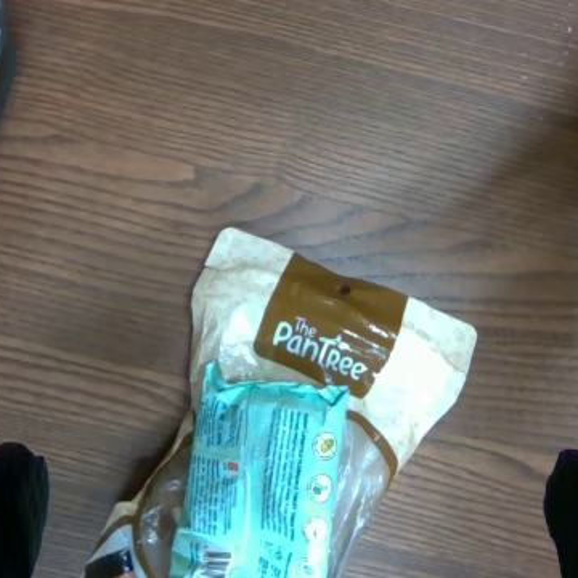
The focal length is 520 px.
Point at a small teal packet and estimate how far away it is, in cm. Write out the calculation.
Pixel: (256, 527)
Edges: (189, 469), (336, 485)
Size in the image = sqrt((336 - 189)**2 + (485 - 469)**2) = 148 px
Actual size ~ 7.0 cm
Depth = focal length * actual size / size in the image = 520 * 7.0 / 148 = 24.6 cm
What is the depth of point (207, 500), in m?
0.25
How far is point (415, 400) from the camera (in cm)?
28.4
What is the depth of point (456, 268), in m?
0.32
